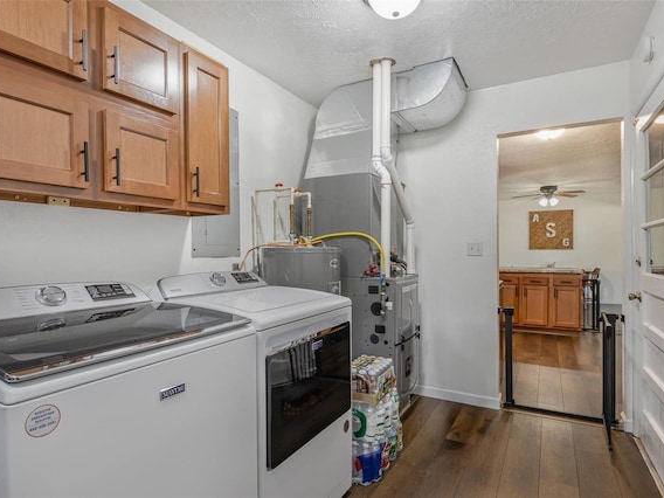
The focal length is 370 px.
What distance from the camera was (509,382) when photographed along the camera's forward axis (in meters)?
2.78

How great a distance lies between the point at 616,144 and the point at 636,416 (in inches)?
115

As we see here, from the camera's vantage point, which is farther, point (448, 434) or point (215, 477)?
point (448, 434)

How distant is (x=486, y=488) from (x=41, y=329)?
2032 millimetres

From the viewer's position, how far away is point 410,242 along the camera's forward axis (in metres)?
2.89

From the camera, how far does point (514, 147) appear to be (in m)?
4.07

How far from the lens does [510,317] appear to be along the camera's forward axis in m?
2.77

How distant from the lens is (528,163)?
468 cm

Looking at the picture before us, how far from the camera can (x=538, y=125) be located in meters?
2.65

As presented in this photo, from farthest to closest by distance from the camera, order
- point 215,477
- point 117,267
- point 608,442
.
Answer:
point 608,442
point 117,267
point 215,477

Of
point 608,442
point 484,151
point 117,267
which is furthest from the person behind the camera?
point 484,151

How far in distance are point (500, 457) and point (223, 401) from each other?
5.74 ft

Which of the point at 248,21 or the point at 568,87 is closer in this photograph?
the point at 248,21

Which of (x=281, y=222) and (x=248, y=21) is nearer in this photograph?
(x=248, y=21)

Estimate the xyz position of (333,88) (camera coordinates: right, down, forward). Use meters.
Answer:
(0.01, -1.22, 2.85)

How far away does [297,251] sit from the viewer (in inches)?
87.9

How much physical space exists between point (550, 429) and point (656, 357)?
0.84 metres

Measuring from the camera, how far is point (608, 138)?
3.72 metres

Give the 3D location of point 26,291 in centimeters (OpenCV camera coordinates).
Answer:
(-107, 15, 133)

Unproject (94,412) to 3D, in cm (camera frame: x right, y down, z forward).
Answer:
(-55, 38, 88)

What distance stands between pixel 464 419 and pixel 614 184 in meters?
5.37

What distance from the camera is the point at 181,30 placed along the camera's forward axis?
209 cm

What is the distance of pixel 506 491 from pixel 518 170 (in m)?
4.27
